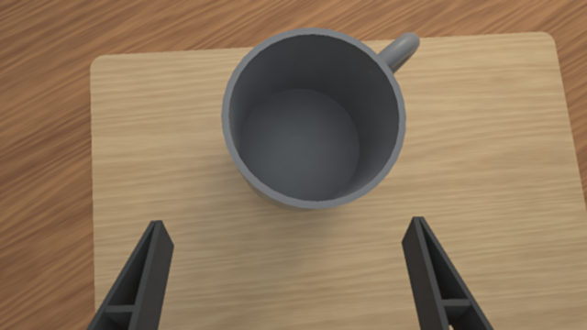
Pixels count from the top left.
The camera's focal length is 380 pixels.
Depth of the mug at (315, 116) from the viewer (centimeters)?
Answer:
23.4 cm
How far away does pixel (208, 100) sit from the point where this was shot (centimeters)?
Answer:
23.5 cm
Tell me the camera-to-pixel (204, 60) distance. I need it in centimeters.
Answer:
23.8 cm
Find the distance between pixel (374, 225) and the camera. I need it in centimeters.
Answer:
23.2 cm
